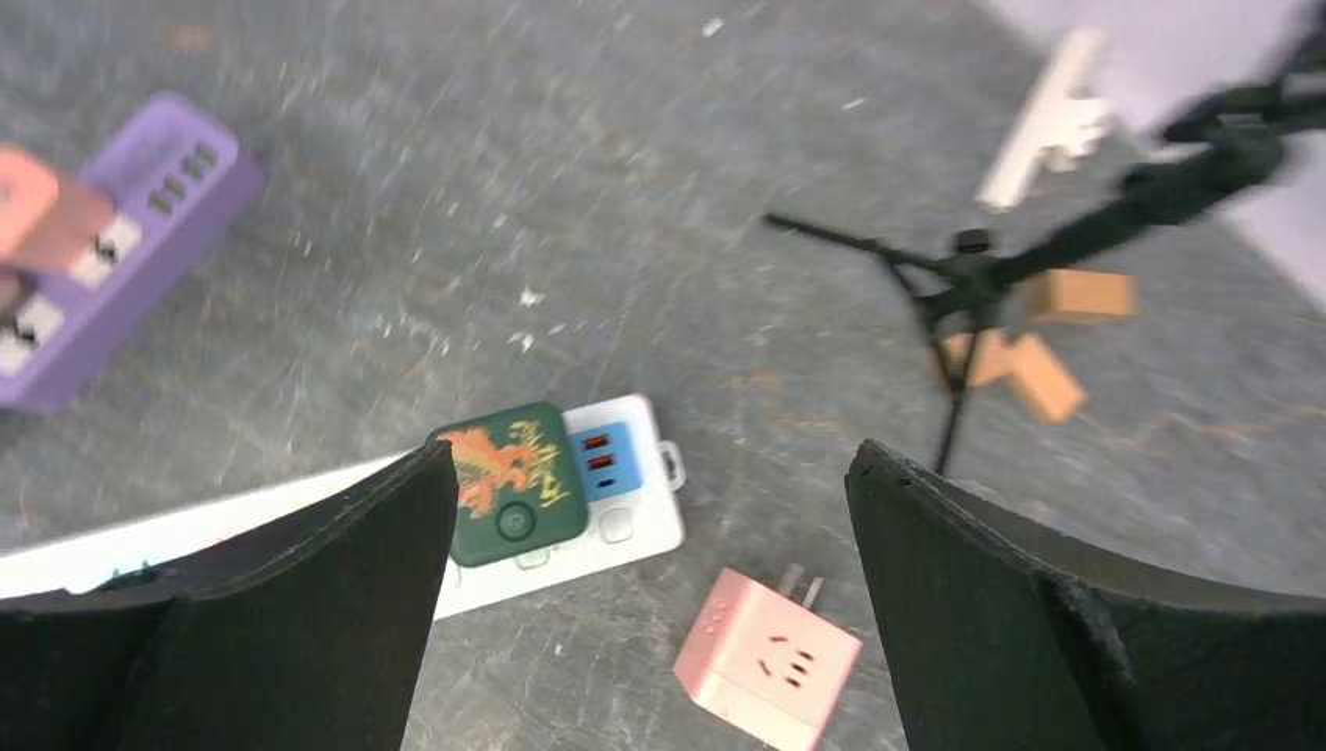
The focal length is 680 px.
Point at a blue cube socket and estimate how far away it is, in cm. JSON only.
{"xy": [601, 445], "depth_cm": 33.0}
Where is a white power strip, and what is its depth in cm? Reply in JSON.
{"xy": [637, 531], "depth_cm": 32.7}
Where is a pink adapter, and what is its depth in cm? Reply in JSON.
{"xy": [766, 657], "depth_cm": 29.8}
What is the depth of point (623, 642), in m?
0.347
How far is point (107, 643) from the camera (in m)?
0.055
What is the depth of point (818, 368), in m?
0.386
